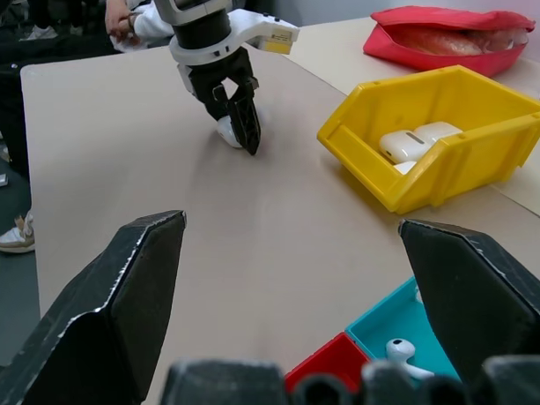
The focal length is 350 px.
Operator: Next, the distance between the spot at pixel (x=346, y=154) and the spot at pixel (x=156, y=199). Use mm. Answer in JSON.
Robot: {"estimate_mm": 174}
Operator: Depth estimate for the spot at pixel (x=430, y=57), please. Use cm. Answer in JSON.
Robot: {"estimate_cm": 50.6}
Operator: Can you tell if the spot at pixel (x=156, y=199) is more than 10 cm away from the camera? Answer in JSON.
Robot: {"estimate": true}
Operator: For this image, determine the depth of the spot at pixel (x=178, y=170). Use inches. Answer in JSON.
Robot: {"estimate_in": 13.4}
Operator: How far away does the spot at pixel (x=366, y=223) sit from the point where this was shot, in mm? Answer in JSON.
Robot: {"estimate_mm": 290}
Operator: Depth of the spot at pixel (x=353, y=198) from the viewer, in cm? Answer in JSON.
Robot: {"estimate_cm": 31.3}
